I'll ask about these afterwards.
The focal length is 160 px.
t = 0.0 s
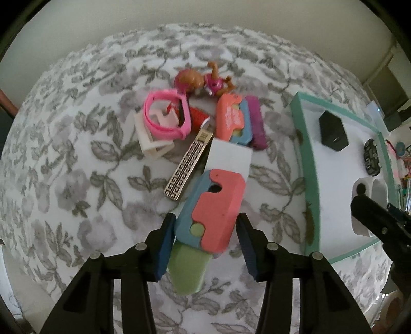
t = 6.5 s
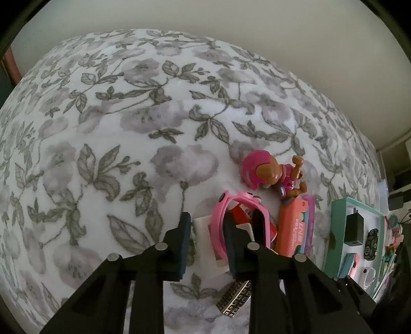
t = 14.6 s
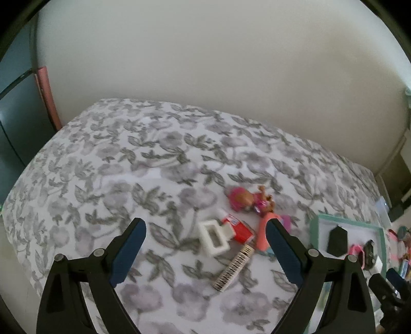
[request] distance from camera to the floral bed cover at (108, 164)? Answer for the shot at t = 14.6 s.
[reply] 0.317 m
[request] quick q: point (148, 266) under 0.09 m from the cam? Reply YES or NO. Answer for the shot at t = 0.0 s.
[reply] YES
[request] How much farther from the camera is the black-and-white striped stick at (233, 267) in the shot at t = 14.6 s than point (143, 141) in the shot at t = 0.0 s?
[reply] 0.037 m
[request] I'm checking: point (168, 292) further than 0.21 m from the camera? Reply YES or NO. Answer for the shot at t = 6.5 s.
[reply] NO
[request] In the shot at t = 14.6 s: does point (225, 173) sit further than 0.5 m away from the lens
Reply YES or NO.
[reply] NO
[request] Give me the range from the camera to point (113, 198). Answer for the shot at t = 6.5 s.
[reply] 0.134 m
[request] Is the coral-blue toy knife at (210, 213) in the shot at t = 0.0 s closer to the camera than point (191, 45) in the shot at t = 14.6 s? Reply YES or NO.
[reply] YES
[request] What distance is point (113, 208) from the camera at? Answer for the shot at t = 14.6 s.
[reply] 0.251 m
